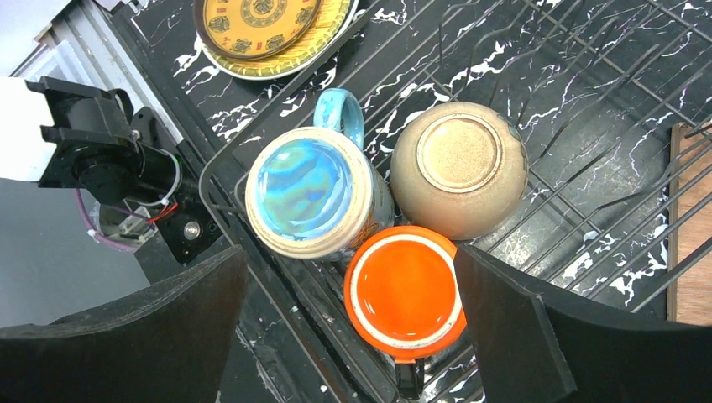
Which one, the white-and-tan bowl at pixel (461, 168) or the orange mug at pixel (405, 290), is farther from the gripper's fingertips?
white-and-tan bowl
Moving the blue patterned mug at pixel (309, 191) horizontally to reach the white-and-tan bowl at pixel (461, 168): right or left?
right
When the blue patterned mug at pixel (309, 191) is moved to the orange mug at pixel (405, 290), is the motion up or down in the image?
down
